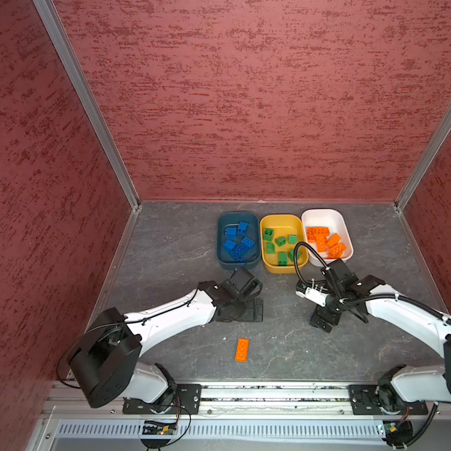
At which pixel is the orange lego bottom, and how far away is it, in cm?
(242, 346), 84.4 cm
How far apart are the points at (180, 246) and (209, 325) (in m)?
0.347
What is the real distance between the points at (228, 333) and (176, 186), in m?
0.667
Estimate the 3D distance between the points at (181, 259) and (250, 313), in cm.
40.8
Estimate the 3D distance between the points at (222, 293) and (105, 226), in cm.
67.3
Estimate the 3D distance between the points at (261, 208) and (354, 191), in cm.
41.6
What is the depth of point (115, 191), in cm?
113.1
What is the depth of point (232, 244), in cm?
105.5
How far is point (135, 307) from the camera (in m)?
0.935
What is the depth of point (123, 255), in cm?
109.2
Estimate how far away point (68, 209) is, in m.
0.842
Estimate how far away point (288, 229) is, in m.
1.127
